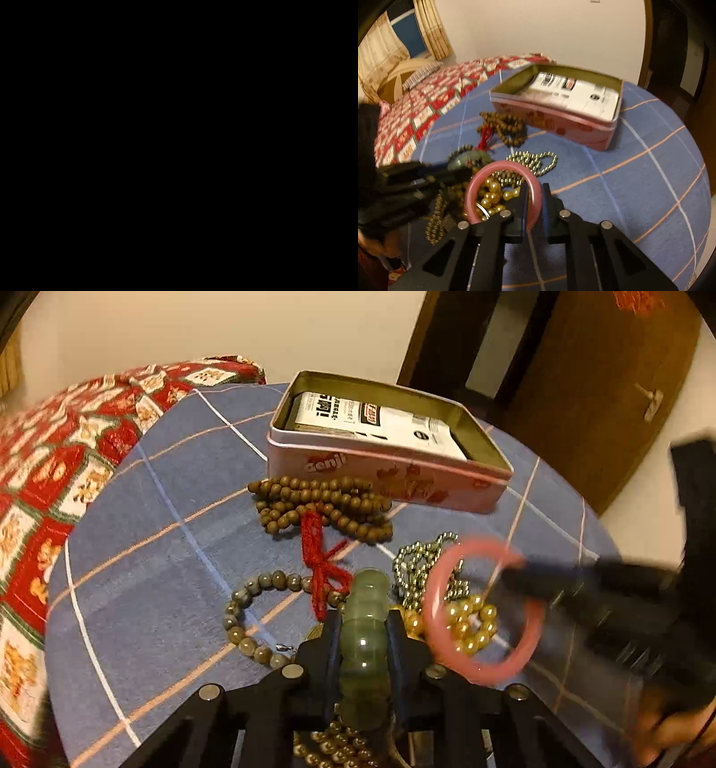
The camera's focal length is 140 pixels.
camera to the white printed packet near (573, 96) distance pls
Measure in millimeters. No need to be exact. Digits only. 238
What's the 3D distance the spot at (482, 148) to the white printed packet near (573, 96) (millimeters)? No need to be exact. Digits only. 186
Who's farther from the camera here, the spot at (496, 100) or the spot at (591, 169)? spot at (496, 100)
The spot at (472, 57): less than 1100 millimetres from camera? Yes or no? No
